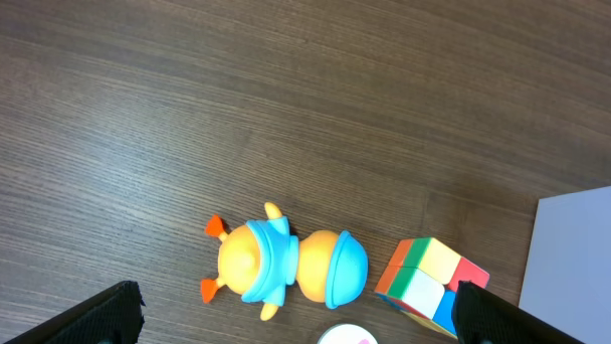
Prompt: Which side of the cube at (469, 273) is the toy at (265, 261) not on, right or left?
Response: right

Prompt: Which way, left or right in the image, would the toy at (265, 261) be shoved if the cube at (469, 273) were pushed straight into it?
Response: left

